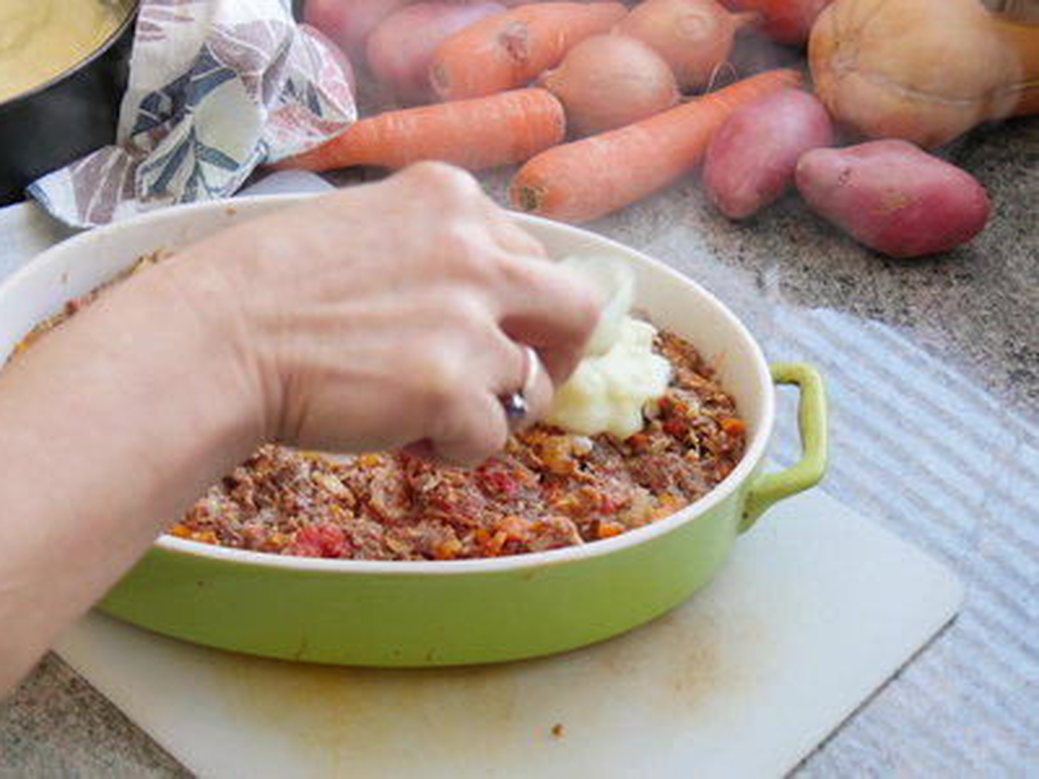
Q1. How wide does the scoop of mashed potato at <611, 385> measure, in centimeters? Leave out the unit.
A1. 4.9

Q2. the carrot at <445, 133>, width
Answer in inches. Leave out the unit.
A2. 1.1

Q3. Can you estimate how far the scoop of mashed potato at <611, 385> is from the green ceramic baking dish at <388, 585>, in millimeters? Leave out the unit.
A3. 142

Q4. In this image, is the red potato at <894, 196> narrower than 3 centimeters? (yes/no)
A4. No.

